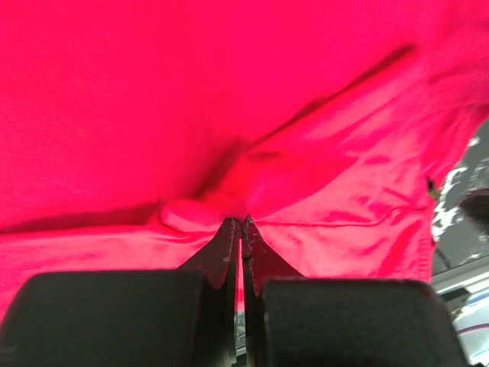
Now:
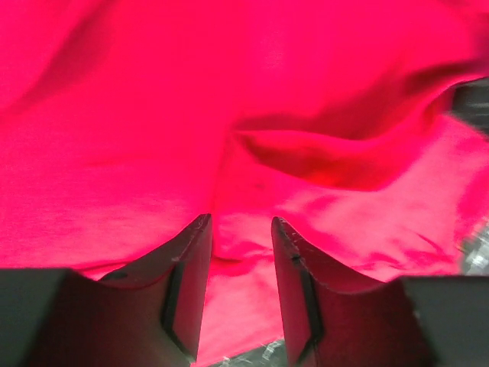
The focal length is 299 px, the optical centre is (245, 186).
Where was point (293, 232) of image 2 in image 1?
on the gripper
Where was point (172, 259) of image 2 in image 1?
on the gripper
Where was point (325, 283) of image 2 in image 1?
on the gripper
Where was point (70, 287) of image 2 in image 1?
on the gripper
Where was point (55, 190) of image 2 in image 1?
out of view
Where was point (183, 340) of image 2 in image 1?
on the gripper
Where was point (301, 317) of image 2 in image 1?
on the gripper
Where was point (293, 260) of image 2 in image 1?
on the gripper
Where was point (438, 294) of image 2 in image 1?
on the gripper
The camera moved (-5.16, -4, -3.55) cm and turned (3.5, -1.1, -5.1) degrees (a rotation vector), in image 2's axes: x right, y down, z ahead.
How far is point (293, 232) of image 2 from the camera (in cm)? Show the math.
Match in image 1: it moves with the camera, so can't triangulate
Depth ≈ 11.9 cm
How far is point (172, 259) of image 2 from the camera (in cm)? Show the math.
Match in image 1: it moves with the camera, so can't triangulate
Depth ≈ 9.0 cm
